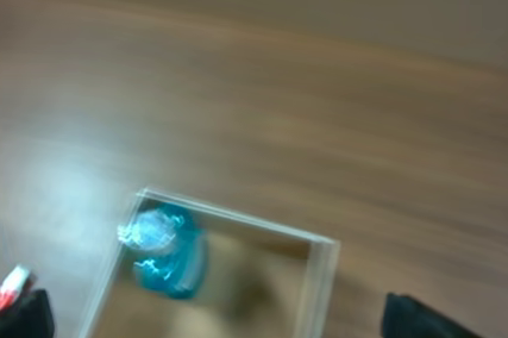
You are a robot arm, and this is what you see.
From the camera's perspective, should a hand pushing the toothpaste tube at (14, 287) sideways toward the gripper start on its right or left side? Left.
If the robot shifts sideways to the camera's right, does it go away from or toward the toothpaste tube at (14, 287)? Away from.
